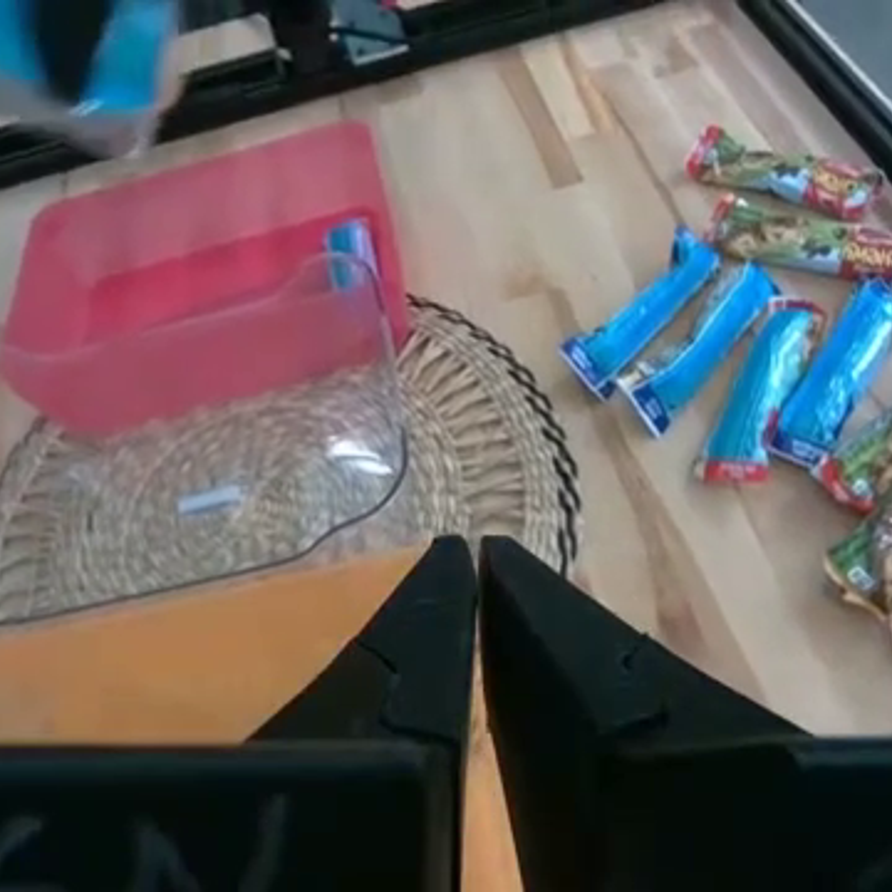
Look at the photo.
How wide must the gripper open to fit around the pink bin? Answer in metres.
Answer:
0.264 m
What distance separates the pink bin from the camera? Answer in metres.
Answer:
0.464 m
